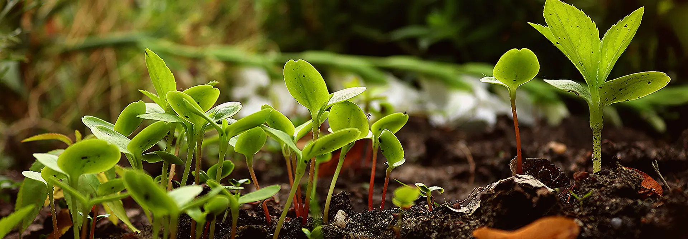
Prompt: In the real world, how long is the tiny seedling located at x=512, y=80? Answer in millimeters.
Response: approx. 45 mm

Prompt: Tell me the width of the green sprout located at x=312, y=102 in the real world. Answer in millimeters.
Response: approx. 27 mm

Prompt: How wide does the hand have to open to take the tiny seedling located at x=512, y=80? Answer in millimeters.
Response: approx. 21 mm

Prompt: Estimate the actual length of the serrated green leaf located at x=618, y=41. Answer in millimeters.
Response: approx. 30 mm

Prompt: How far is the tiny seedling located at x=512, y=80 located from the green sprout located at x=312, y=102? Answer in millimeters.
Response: approx. 75 mm

